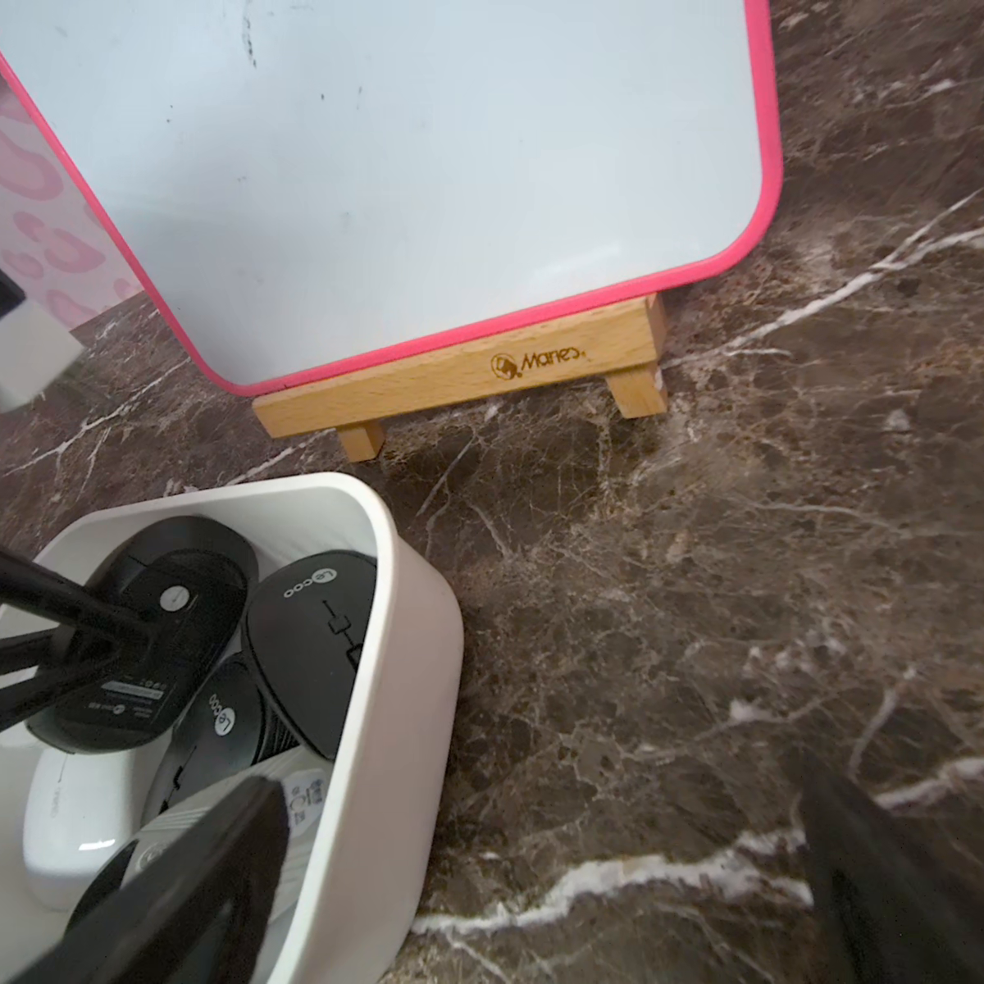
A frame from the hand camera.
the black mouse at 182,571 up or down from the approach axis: down
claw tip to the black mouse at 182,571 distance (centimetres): 19
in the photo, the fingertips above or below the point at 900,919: above
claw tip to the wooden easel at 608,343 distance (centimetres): 14
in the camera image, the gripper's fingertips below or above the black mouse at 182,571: below
